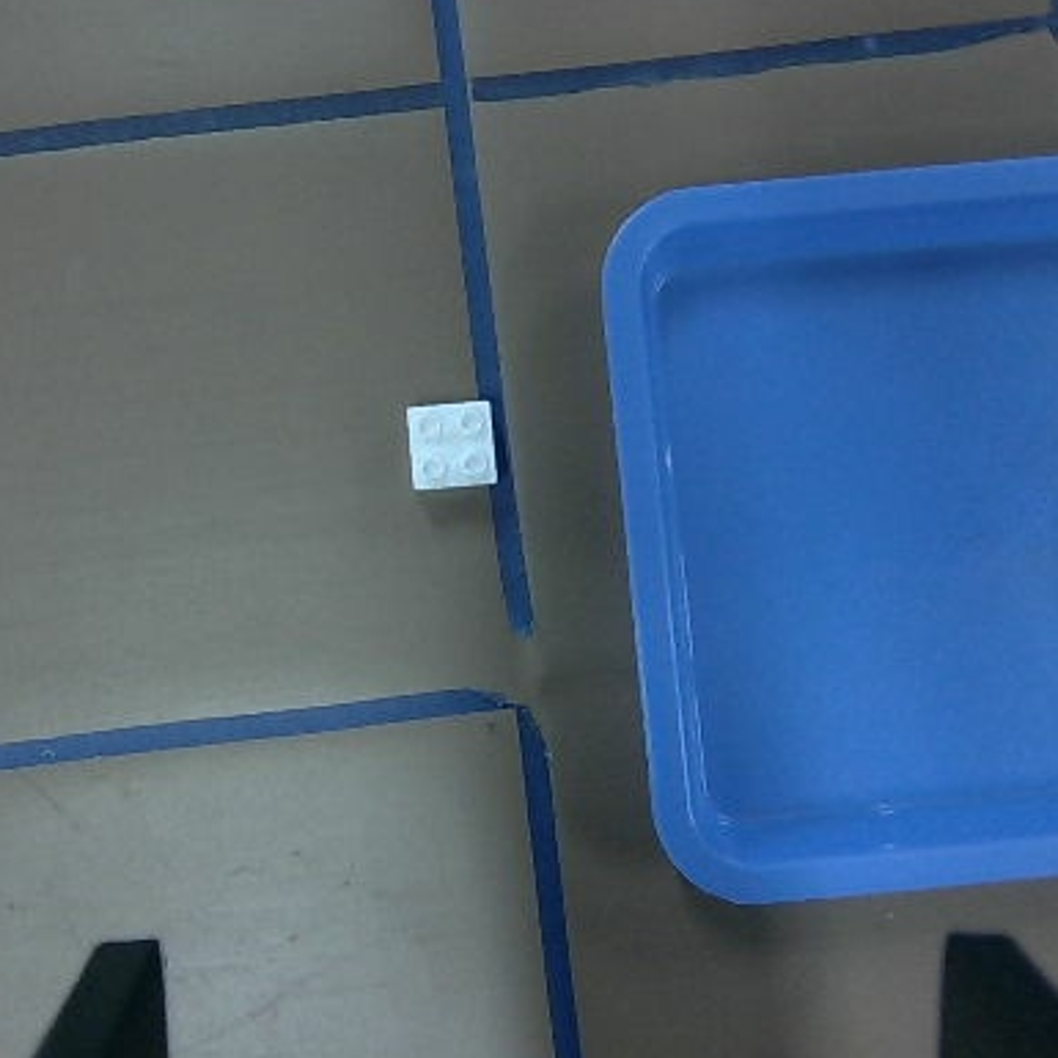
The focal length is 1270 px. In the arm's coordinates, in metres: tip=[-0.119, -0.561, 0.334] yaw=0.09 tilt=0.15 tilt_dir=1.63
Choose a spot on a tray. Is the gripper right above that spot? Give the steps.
Tray: pixel (976, 432)
Spot straight below the gripper: (490, 674)
Gap right in the image: about 0.194 m
Gap up in the image: about 0.093 m
Image right, in the arm's axes = (cos(yaw), sin(yaw)) = (cos(0.09), sin(0.09)) = (0.996, 0.090)
Image up, in the arm's axes = (-sin(yaw), cos(yaw)) = (-0.090, 0.996)
Move = gap right * image right + gap up * image up = 0.194 * (0.996, 0.090) + 0.093 * (-0.090, 0.996) = (0.185, 0.110) m
Target = tip + move = (-0.119, -0.561) + (0.185, 0.110) = (0.066, -0.451) m
Length of the move = sqrt(0.185^2 + 0.110^2) = 0.215 m
Lined up (within 0.02 m)? 0.215 >= 0.02, so no
